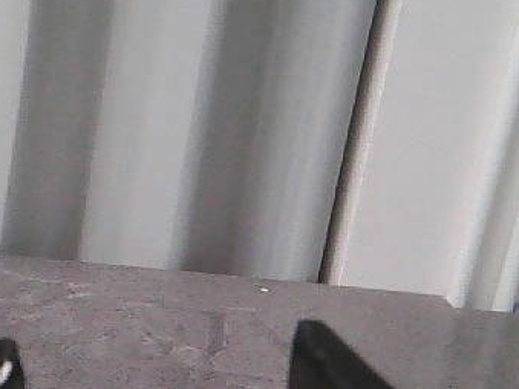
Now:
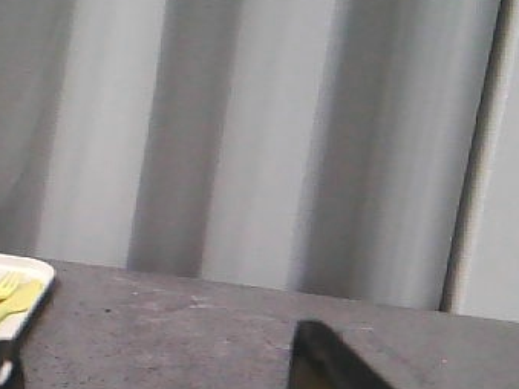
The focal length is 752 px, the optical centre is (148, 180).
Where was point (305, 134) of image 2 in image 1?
[185, 107]
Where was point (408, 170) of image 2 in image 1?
[288, 144]
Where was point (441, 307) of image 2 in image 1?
[320, 278]
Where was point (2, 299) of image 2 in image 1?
out of view
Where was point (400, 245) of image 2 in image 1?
[281, 219]
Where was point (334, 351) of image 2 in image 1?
on the gripper
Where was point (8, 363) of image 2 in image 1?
on the gripper
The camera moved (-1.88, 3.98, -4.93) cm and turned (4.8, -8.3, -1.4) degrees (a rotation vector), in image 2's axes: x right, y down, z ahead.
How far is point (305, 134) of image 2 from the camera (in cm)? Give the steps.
In image 1: (185, 107)
Lens distortion: small
Corrected for the turn = (185, 107) rotated by (-4.8, 8.3, 1.4) degrees = (296, 172)
Shift in y = 172 - 134 = 38 px
Pixels from centre = 172 - 180 = -8 px
Depth = (focal length · move down - pixels from centre · move ahead) / shift = (752 · 3.98 - (-8) · (-4.93)) / 38 = (2992.96 - 39.44) / 38 = 2953.52 / 38 = 77.7 cm
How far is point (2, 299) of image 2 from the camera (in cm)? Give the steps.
In image 1: out of view, so can't triangulate
Depth by eye ≈ 66.2 cm
